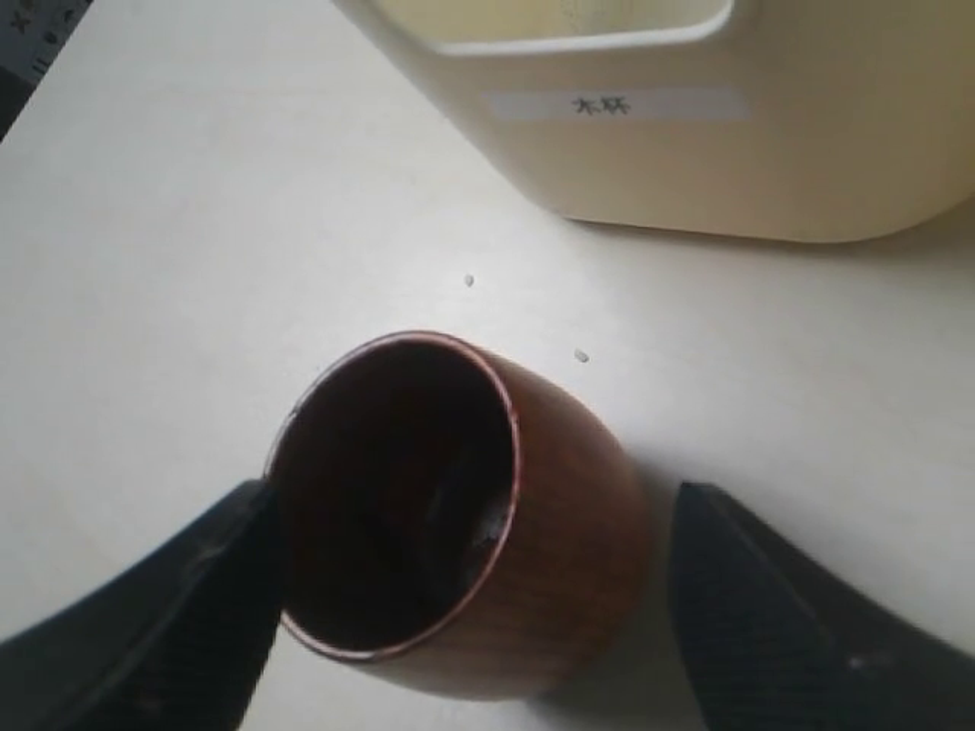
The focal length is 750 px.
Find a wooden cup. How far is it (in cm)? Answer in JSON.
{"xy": [465, 509], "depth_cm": 21.0}
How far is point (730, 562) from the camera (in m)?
0.10
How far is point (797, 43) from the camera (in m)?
0.13
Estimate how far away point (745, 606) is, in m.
0.09
